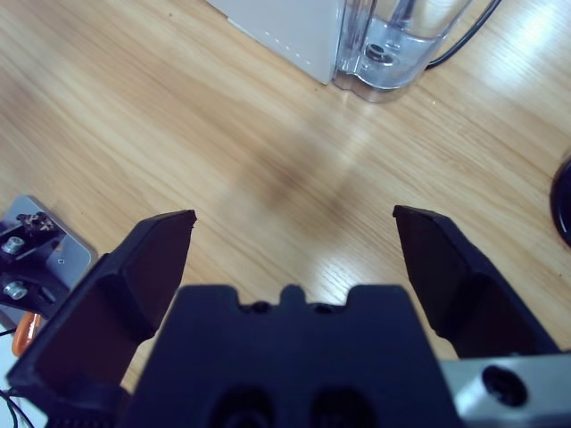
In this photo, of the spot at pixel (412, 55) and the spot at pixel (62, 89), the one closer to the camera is the spot at pixel (412, 55).
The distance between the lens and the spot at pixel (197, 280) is two hundred sixty millimetres.
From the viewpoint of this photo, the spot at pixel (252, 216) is two hundred fifty-nine millimetres away.
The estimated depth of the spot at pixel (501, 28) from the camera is two hundred fifty-three millimetres.
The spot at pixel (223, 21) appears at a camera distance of two hundred seventy-one millimetres.
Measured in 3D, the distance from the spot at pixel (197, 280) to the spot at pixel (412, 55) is two hundred sixty-four millimetres.
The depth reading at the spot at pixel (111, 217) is two hundred sixty-eight millimetres.
